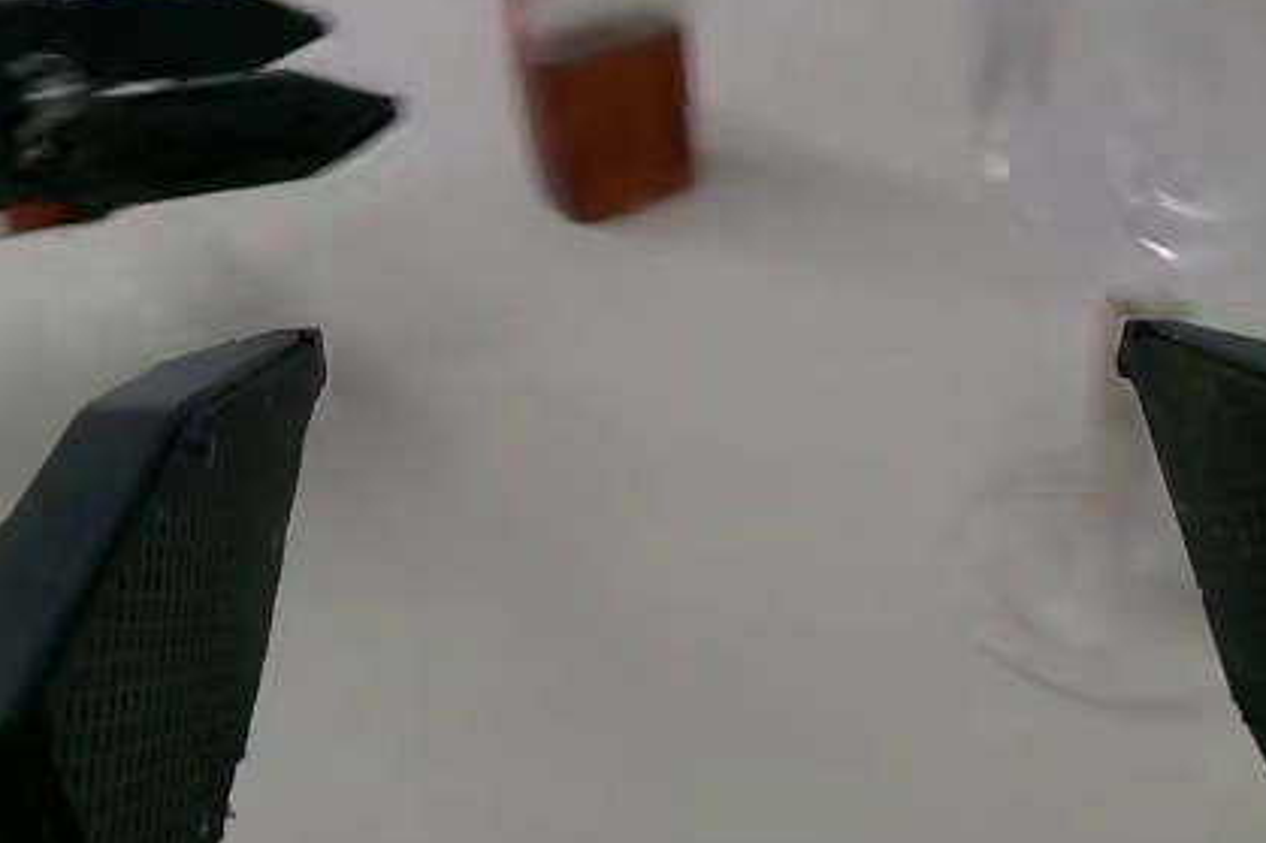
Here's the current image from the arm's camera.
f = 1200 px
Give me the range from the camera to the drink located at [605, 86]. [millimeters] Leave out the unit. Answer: 383
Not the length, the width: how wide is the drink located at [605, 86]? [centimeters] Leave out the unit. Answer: 5.2
